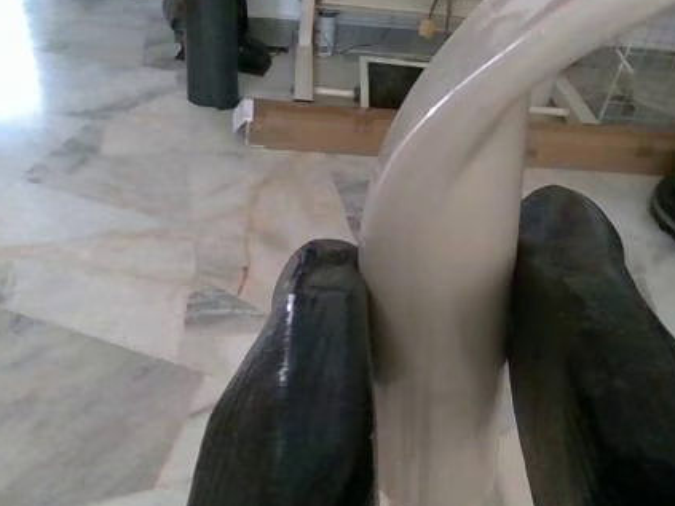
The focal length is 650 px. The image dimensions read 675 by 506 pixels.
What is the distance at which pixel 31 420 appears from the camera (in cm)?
89.3

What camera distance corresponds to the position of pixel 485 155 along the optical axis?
7.1 centimetres

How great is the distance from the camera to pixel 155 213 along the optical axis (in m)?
1.271

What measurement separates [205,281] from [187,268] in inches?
1.84

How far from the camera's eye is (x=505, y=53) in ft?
0.204

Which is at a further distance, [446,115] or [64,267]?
[64,267]

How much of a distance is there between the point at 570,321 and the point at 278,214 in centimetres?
124.9

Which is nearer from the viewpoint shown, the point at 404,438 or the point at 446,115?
the point at 446,115

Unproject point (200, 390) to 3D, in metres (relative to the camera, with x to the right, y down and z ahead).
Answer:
(-0.203, 0.203, 0.957)

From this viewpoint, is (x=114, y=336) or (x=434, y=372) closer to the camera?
(x=434, y=372)

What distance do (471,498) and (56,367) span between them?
963 mm

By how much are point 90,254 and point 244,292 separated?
29.3cm

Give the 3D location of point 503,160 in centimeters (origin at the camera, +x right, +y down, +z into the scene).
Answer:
(1.9, -1.1, 7.3)

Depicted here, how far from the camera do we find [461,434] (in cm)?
9.9

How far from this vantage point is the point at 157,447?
2.887 feet

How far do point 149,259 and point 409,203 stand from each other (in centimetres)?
114.5

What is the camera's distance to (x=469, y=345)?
0.086 metres

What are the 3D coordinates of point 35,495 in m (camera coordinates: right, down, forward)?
(-0.381, 0.307, 0.815)

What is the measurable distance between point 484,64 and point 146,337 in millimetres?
1022

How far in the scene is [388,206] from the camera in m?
0.076

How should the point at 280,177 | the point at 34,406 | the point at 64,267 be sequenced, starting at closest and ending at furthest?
the point at 34,406 → the point at 64,267 → the point at 280,177

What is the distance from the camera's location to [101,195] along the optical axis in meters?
1.293

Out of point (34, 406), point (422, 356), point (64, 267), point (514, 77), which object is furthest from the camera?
point (64, 267)
